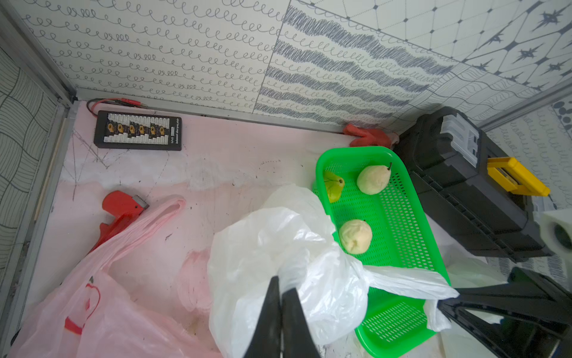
[request] how far apart the spot at (212, 144) and the wall lines at (154, 61)
[millimetres]
[reply] 176 mm
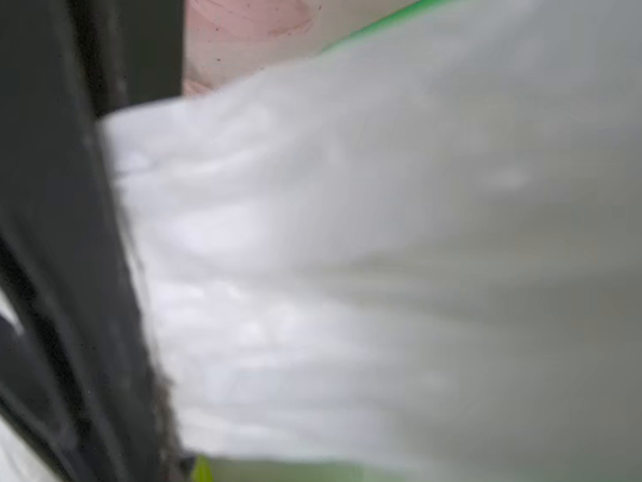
[request] how far apart the spot at (157, 76) and the spot at (141, 39)
[millimetres]
[reply] 4 mm
